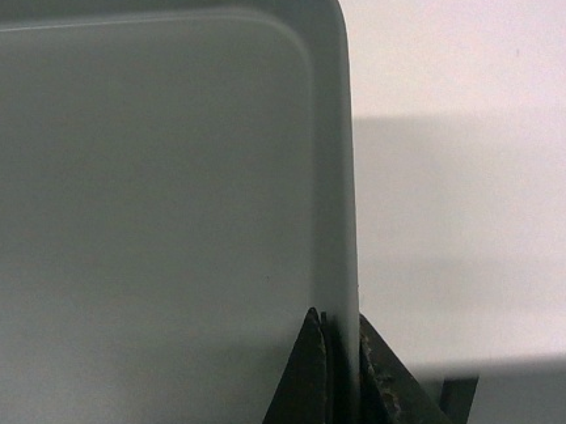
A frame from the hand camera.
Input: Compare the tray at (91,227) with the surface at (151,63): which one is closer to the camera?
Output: The tray at (91,227).
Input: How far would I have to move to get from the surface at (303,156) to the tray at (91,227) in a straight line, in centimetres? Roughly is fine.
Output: Around 5 cm.
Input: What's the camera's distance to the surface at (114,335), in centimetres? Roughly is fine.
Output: Around 11 cm.
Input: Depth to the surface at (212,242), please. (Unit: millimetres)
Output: Around 118 mm.
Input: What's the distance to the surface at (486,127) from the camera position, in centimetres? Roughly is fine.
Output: Around 24 cm.
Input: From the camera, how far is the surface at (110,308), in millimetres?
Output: Around 112 mm.
